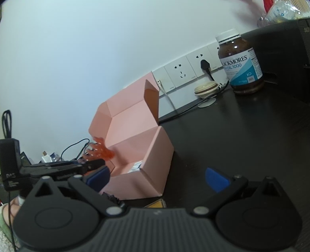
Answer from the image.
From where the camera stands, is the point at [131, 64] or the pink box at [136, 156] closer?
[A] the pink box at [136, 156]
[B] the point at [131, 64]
[A] the pink box at [136, 156]
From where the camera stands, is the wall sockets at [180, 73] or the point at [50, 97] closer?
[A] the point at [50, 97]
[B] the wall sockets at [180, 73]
[B] the wall sockets at [180, 73]
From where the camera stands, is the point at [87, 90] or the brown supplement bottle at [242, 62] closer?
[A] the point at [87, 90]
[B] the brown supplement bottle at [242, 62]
[B] the brown supplement bottle at [242, 62]
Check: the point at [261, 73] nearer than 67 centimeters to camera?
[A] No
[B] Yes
[B] Yes
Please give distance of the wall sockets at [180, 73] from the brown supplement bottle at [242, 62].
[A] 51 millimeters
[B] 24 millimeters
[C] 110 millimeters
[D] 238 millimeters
[D] 238 millimeters
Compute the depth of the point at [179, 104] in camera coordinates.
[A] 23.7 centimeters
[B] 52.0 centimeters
[B] 52.0 centimeters
